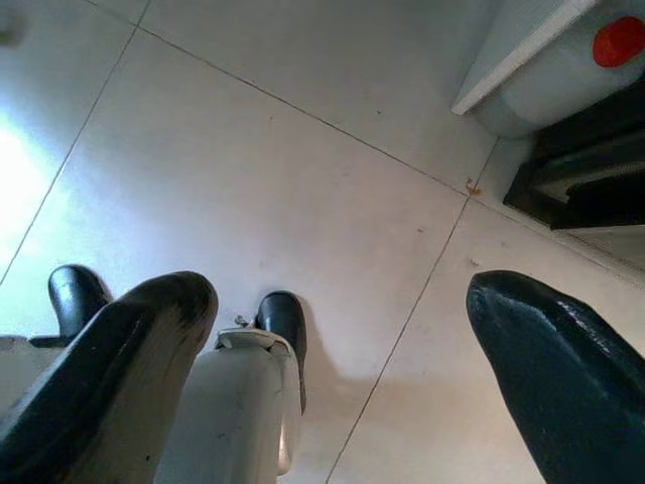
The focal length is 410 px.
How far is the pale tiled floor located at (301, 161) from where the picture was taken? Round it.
approx. 25 in

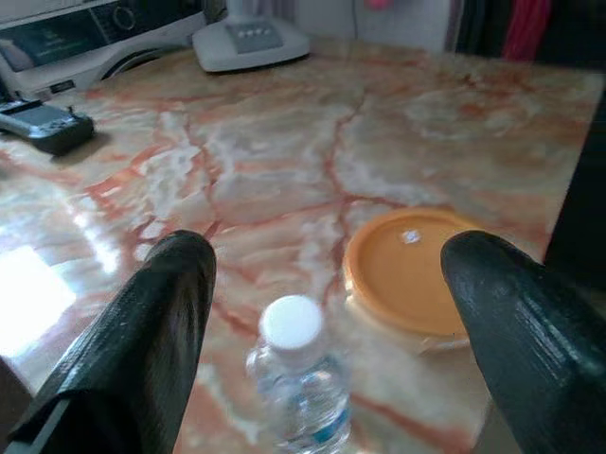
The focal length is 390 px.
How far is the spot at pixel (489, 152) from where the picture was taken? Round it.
approx. 20 in

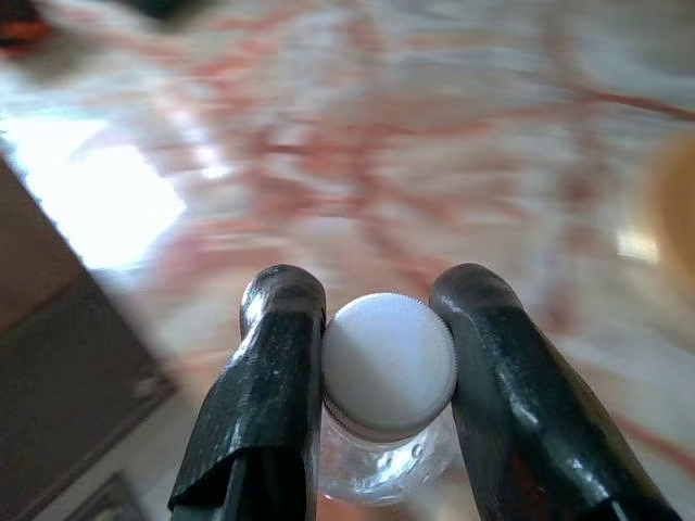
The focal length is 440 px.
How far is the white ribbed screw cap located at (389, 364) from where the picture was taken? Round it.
approx. 3 in

